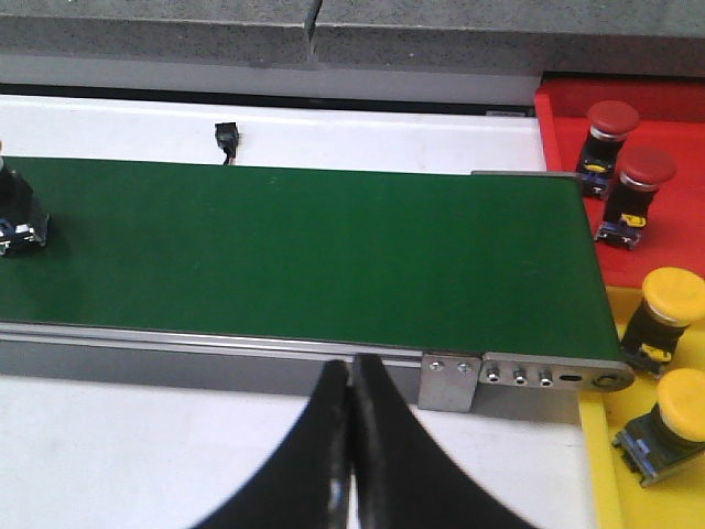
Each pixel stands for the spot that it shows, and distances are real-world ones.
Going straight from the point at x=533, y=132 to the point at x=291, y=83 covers 25 cm.
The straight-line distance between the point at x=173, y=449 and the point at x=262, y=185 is 19 cm.
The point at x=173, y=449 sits 35 cm from the camera.
